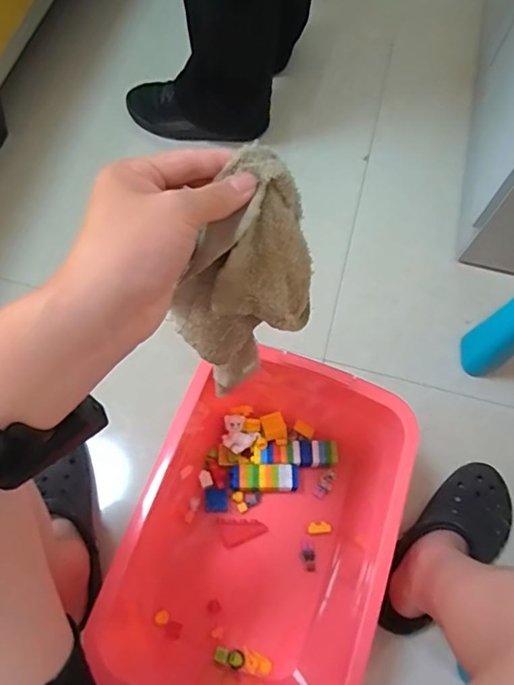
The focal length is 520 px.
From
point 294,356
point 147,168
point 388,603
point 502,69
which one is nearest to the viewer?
point 147,168

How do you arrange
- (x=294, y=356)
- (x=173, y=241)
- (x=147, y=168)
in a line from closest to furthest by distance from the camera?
(x=173, y=241)
(x=147, y=168)
(x=294, y=356)

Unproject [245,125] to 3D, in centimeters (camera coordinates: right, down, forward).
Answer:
(-2.2, -40.8, 96.7)

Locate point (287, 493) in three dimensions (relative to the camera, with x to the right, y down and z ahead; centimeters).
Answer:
(4.4, 22.4, 76.3)

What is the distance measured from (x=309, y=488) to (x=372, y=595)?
9.44 inches

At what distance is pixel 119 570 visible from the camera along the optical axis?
535 mm

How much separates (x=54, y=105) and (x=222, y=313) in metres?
0.900

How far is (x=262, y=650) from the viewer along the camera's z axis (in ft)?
2.295

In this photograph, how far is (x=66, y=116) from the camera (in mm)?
1066

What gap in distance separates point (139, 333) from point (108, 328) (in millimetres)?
28

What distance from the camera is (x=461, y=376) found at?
0.877m

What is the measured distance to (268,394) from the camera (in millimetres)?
793

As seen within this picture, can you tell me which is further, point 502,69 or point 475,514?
point 502,69

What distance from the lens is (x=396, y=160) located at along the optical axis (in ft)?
3.395

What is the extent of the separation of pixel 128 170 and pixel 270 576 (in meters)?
0.630

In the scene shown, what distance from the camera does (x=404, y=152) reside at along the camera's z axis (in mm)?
1067

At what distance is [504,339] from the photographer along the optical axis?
73.7 centimetres

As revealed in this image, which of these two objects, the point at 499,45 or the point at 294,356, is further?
the point at 499,45

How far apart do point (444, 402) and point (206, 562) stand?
0.464 meters

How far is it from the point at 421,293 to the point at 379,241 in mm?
126

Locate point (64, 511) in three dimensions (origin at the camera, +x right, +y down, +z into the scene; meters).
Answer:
(-0.252, 0.221, 0.674)

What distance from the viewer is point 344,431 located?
78.4 centimetres
